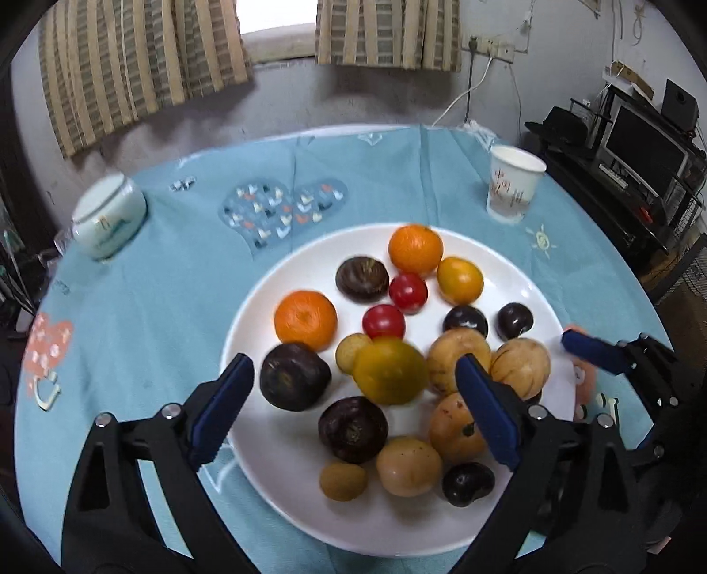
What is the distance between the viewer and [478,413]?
0.084 metres

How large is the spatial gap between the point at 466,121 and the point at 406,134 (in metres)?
0.695

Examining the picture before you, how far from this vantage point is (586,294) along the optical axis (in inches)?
8.52

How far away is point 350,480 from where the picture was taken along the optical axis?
0.120 meters

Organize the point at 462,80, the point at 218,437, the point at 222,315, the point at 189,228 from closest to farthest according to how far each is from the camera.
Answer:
1. the point at 218,437
2. the point at 222,315
3. the point at 189,228
4. the point at 462,80

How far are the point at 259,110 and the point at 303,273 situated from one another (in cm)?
84.4

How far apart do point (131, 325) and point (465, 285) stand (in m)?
0.317

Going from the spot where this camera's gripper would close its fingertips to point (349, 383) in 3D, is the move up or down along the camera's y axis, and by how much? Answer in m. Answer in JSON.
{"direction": "down", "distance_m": 0.038}

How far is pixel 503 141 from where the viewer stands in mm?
443

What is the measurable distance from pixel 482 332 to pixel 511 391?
106 millimetres

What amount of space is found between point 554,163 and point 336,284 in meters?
1.084

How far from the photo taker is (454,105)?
2.704 feet

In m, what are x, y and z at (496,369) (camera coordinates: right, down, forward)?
(0.087, 0.055, 0.143)

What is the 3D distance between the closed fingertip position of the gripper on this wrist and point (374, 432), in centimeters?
5.5

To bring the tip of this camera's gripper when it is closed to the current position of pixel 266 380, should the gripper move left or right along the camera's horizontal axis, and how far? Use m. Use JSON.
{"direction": "left", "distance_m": 0.054}

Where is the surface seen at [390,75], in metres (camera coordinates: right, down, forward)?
(0.129, -0.709, 0.738)

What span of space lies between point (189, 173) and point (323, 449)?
44.9 centimetres

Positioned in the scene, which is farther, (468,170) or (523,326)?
(468,170)

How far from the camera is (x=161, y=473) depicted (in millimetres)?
40

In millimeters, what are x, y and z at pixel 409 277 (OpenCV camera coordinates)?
(43, -2, 206)

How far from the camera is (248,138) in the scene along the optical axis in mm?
834

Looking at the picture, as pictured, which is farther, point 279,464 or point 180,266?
point 180,266

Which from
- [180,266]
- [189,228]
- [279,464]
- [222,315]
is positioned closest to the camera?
[279,464]

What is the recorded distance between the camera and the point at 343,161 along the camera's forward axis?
1.219ft

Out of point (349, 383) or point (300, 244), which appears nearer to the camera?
point (349, 383)

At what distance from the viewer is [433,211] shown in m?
0.300

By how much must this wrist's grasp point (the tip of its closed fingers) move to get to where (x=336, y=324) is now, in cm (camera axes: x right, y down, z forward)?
(-1.2, -0.4, 5.8)
